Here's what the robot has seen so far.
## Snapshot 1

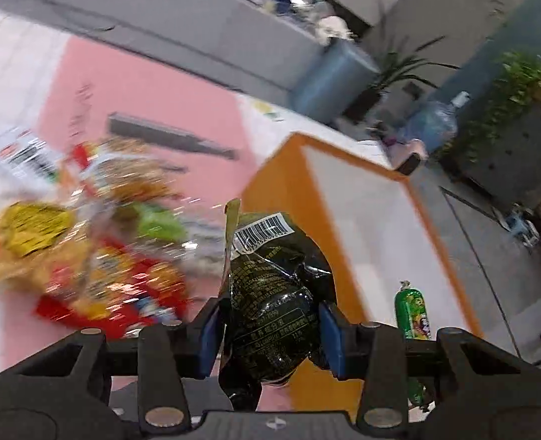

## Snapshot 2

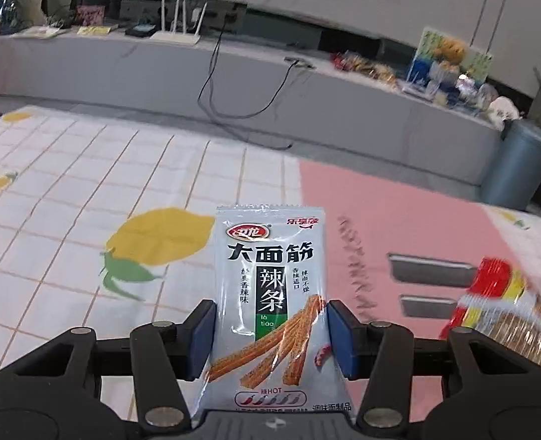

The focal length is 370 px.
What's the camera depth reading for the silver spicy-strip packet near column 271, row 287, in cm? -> Roughly 14.6 cm.
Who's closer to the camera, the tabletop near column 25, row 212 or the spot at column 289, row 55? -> Going with the tabletop near column 25, row 212.
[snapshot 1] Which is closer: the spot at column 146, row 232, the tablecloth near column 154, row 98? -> Should be the spot at column 146, row 232.
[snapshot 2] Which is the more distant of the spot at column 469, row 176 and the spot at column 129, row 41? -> The spot at column 469, row 176 lies farther out.
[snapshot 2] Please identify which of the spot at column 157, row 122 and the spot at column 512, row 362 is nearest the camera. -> Looks like the spot at column 512, row 362.
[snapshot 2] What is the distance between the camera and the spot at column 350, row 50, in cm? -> 152.1 cm from the camera.
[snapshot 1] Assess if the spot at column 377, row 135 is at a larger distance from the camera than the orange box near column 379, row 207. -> yes
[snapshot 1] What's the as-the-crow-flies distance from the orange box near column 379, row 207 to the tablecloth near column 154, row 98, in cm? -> approx 35.5 cm
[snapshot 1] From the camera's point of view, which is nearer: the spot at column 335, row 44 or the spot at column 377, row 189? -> Should be the spot at column 377, row 189.
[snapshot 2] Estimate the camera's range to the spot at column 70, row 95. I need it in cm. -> Estimated at 137.2 cm.
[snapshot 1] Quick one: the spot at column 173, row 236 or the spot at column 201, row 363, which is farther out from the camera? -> The spot at column 173, row 236 is the farther one.
